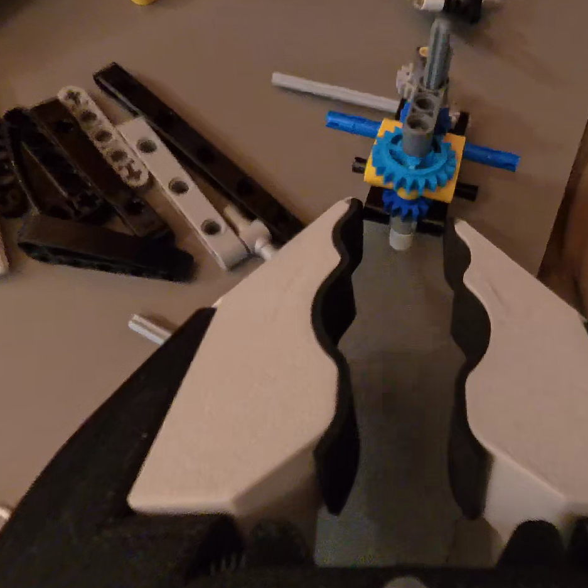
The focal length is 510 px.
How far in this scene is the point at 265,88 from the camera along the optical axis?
18.1 cm

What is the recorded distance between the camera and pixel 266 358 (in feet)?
0.292

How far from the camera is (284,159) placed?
0.569ft

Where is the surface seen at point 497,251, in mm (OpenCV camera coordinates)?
(46, -10, 106)

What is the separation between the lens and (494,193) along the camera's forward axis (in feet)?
0.572

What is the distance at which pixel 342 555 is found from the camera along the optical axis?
0.138m

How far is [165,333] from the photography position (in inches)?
5.89

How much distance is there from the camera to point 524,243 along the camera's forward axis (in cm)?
16.9

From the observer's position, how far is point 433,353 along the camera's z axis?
155 mm

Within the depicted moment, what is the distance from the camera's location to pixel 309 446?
0.238ft
